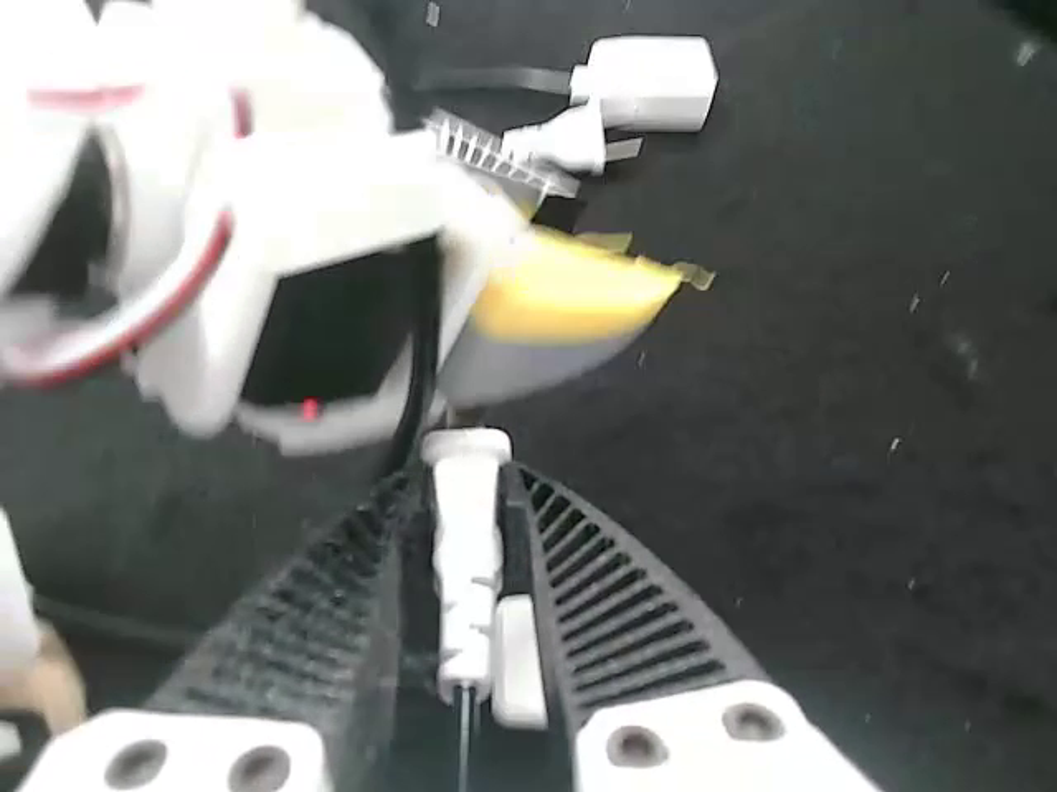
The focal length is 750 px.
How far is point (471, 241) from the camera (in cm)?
10.9
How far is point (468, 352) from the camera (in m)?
0.126
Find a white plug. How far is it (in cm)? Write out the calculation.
Location: (648, 81)
Edge pixels: (570, 84), (717, 84)
Apparent size = 717 - 570 = 147 px
Real size ≈ 5.7 cm
Distance from the camera = focal length · real size / apparent size = 750 · 5.7 / 147 = 29.1 cm
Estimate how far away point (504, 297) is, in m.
0.122
